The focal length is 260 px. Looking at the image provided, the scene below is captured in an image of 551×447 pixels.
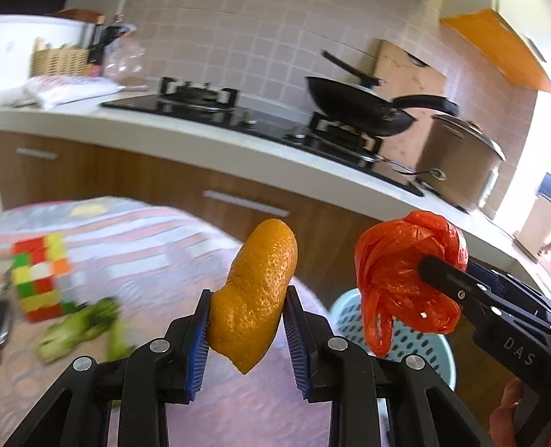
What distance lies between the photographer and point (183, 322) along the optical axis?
0.299 ft

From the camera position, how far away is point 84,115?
0.338m

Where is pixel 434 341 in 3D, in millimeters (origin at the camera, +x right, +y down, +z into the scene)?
(312, 220, 396)

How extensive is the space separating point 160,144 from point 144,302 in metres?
0.262

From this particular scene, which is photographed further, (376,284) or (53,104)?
(53,104)

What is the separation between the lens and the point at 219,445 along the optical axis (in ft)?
0.455

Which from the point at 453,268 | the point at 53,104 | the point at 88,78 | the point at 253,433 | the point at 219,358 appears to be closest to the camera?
the point at 453,268

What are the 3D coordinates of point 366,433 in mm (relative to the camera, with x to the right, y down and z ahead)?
(22, 47, 42)

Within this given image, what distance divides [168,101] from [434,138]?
0.736m

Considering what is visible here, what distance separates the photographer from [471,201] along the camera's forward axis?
602 millimetres

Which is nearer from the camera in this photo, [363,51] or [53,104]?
[53,104]

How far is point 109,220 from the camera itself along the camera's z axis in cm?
29.0

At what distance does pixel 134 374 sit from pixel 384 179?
52.6 centimetres

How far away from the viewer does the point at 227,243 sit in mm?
344

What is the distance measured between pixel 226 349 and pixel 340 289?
0.482m

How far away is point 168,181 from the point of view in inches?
16.43

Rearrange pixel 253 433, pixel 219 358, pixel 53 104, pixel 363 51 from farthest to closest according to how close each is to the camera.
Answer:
pixel 363 51
pixel 53 104
pixel 219 358
pixel 253 433

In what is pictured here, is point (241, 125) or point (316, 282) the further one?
point (316, 282)

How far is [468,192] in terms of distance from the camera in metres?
0.591

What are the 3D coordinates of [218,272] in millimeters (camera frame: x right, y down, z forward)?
(-65, 56, 290)

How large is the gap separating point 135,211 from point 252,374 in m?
0.257

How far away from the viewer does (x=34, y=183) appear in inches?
15.73

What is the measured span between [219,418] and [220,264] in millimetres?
178
